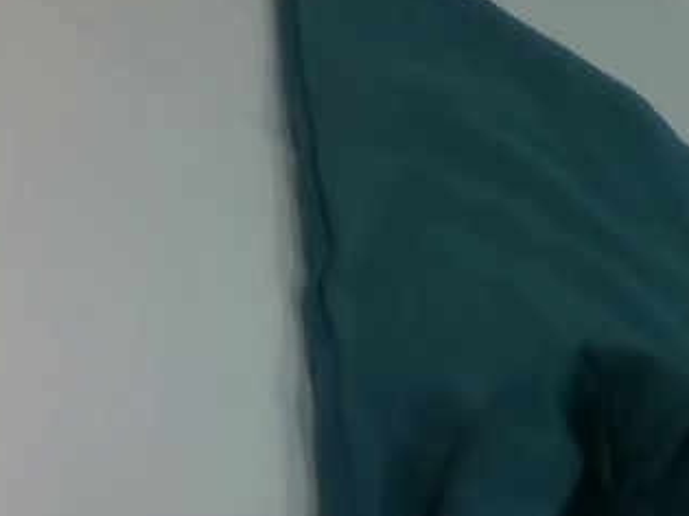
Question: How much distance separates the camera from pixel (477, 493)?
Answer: 29.2 cm

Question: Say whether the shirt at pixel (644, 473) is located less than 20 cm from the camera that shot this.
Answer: no

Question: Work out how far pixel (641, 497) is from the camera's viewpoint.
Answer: 32.4 cm

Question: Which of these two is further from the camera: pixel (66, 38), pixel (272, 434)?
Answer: pixel (66, 38)

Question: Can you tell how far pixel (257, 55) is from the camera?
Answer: 37.2 cm

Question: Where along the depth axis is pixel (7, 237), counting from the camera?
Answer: 25.5 cm

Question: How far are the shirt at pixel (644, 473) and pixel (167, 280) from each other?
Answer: 13.0 cm

